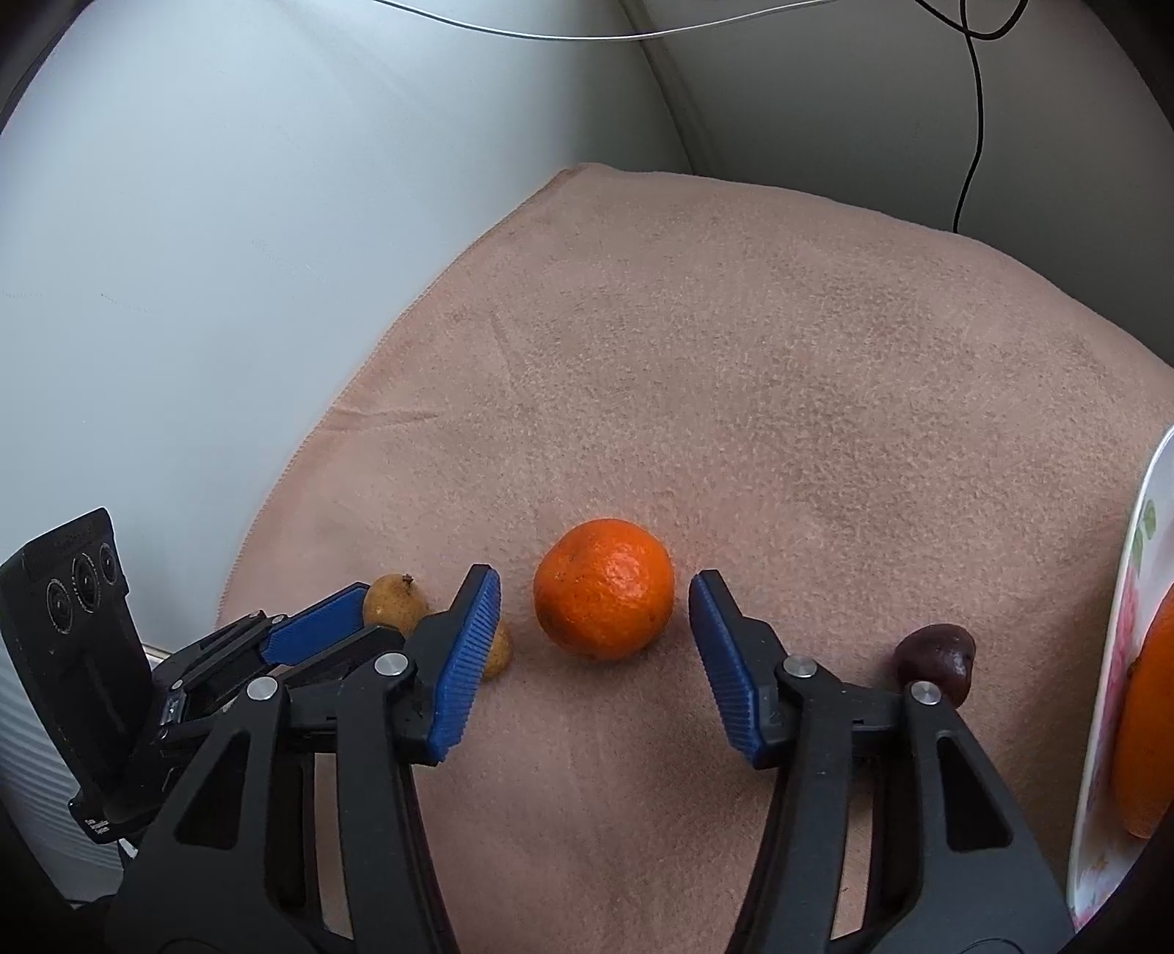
[request] If the photo is rotated 180 degrees, on which side of the tangerine located at (602, 589) does the dark chestnut-like fruit located at (938, 658) appear, right or left?
[reply] Left
[request] If the dark chestnut-like fruit located at (938, 658) tows the tangerine located at (602, 589) behind it, which way is the pair heading in the image, right or left?
[reply] Right
